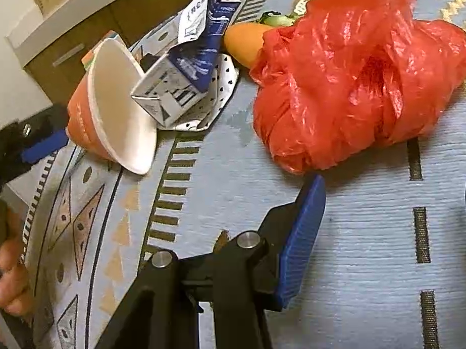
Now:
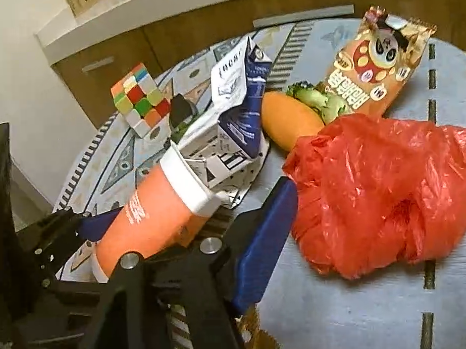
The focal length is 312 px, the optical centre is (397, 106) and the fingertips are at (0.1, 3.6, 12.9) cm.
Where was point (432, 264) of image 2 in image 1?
[416, 149]
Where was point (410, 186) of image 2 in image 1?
[380, 36]
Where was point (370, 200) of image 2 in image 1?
[339, 59]
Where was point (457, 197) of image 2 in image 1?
[432, 56]
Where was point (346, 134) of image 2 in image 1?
[312, 13]
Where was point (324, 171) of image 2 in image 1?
[291, 51]
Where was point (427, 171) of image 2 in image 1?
[396, 23]
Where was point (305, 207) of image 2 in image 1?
[272, 98]
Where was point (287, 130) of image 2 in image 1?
[255, 49]
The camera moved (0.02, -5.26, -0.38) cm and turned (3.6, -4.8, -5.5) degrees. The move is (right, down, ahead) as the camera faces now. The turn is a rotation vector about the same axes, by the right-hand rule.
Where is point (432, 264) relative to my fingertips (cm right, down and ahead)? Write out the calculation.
Match in image 1: (416, 149)
Lens distortion: too large to triangulate
Estimated depth: about 15.9 cm
Right of the camera: about 2.0 cm
Down from the camera: about 8.9 cm
From the fingertips = (right, down, depth) - fingertips = (2.0, 8.9, 15.9) - (0.1, 3.6, 12.9) = (1.9, 5.3, 3.0) cm
Between the fingers? no
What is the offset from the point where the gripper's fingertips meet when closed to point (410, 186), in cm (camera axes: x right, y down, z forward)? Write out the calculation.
Match in image 1: (380, 36)
Lens distortion: small
Corrected for the turn = (380, 36) rotated by (-3.6, 4.8, 5.5) degrees = (412, 56)
Shift in y = 56 - 186 = -130 px
Pixels from centre = 56 - 106 = -50 px
Depth = (focal length * move down - pixels from centre * move ahead) / shift = (312 * (-5.26) - (-50) * (-0.38)) / (-130) = (-1641.12 - 19) / (-130) = -1660.12 / (-130) = 12.8 cm
Right of the camera = (x - centre x) * depth / focal length = (410 - 397) * 12.8 / 312 = 0.5 cm
Down from the camera = (y - centre y) * depth / focal length = (186 - 106) * 12.8 / 312 = 3.3 cm
From the fingertips = (right, down, depth) - fingertips = (0.5, 3.3, 12.8) - (0.1, 3.6, 12.9) = (0.4, -0.3, -0.1) cm
Between the fingers? yes
